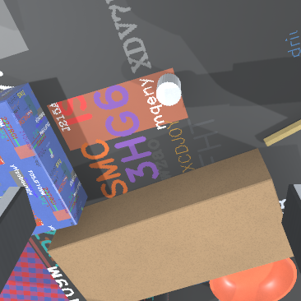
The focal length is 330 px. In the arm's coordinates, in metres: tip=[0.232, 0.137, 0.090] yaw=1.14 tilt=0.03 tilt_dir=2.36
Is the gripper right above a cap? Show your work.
Cap: at (169, 90)
Where the gripper would land: (165, 106)
Gap right in the image: about 0.003 m
Gap up in the image: about 0.019 m
Image right, in the arm's axes = (cos(yaw), sin(yaw)) = (cos(1.14), sin(1.14)) = (0.418, 0.909)
Image up, in the arm's axes = (-sin(yaw), cos(yaw)) = (-0.909, 0.418)
Move = gap right * image right + gap up * image up = 0.003 * (0.418, 0.909) + 0.019 * (-0.909, 0.418) = (-0.016, 0.011) m
Target = tip + move = (0.232, 0.137) + (-0.016, 0.011) = (0.216, 0.148) m
Distance to move = sqrt((-0.016)^2 + 0.011^2) = 0.019 m
Lined up (within 0.02 m)? 0.019 < 0.02, so yes
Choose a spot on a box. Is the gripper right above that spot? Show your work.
Box: at (175, 233)
Where the gripper would land: (165, 106)
Gap right in the image: about 0.007 m
Gap up in the image: about -0.084 m
Image right, in the arm's axes = (cos(yaw), sin(yaw)) = (cos(1.14), sin(1.14)) = (0.418, 0.909)
Image up, in the arm's axes = (-sin(yaw), cos(yaw)) = (-0.909, 0.418)
Move = gap right * image right + gap up * image up = 0.007 * (0.418, 0.909) + (-0.084) * (-0.909, 0.418) = (0.079, -0.029) m
Target = tip + move = (0.232, 0.137) + (0.079, -0.029) = (0.311, 0.108) m
Distance to move = sqrt(0.079^2 + (-0.029)^2) = 0.084 m
Lined up (within 0.02 m)? 0.084 >= 0.02, so no
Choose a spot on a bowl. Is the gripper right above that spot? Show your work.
Bowl: at (256, 283)
Where the gripper would land: (165, 106)
Gap right in the image: about 0.087 m
Gap up in the image: about -0.189 m
Image right, in the arm's axes = (cos(yaw), sin(yaw)) = (cos(1.14), sin(1.14)) = (0.418, 0.909)
Image up, in the arm's axes = (-sin(yaw), cos(yaw)) = (-0.909, 0.418)
Move = gap right * image right + gap up * image up = 0.087 * (0.418, 0.909) + (-0.189) * (-0.909, 0.418) = (0.208, 0.000) m
Target = tip + move = (0.232, 0.137) + (0.208, 0.000) = (0.440, 0.137) m
Distance to move = sqrt(0.208^2 + 0.000^2) = 0.208 m
Lined up (within 0.02 m)? 0.208 >= 0.02, so no
